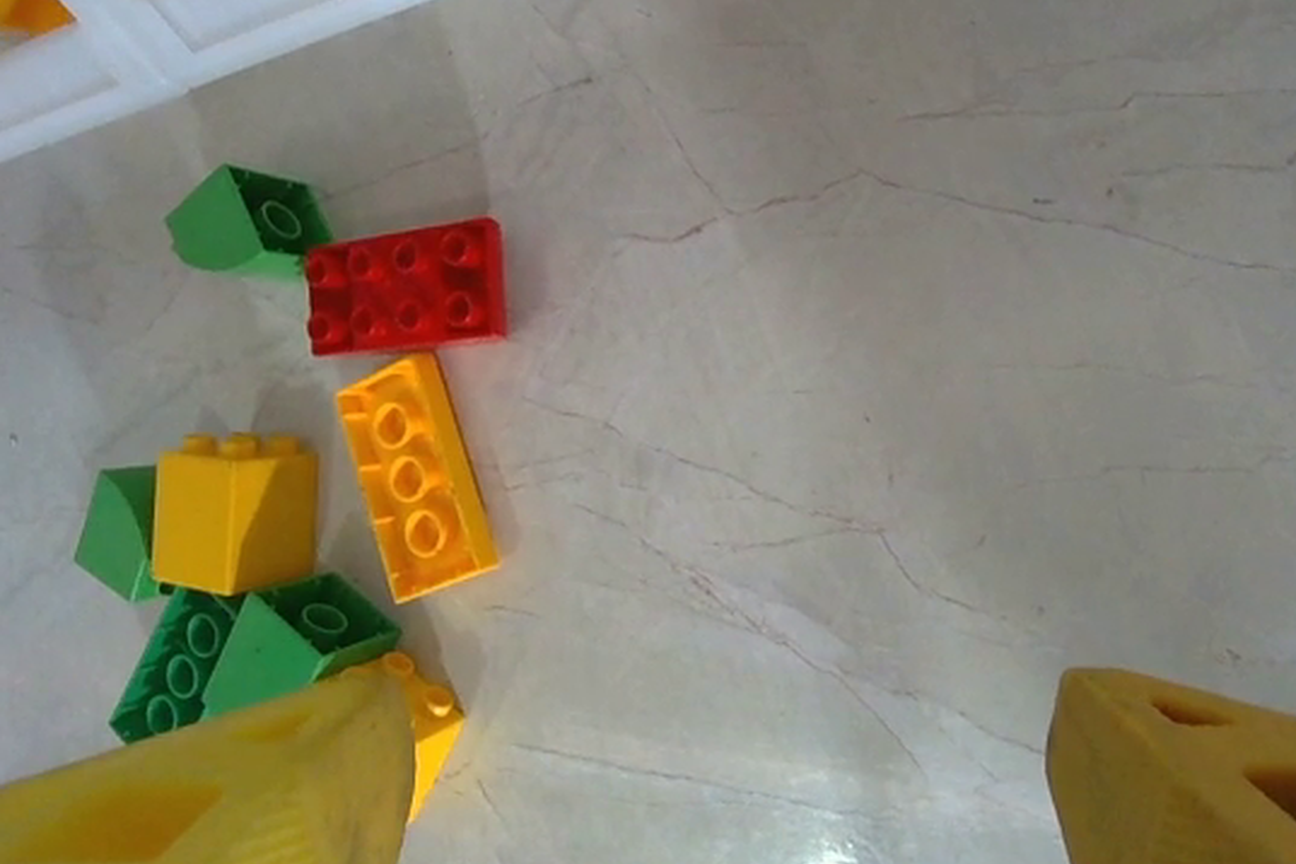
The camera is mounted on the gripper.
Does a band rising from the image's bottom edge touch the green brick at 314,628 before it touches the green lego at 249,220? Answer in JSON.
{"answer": "yes"}

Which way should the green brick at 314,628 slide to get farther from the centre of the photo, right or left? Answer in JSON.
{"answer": "left"}

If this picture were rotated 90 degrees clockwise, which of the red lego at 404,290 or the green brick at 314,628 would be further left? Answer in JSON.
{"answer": "the green brick"}

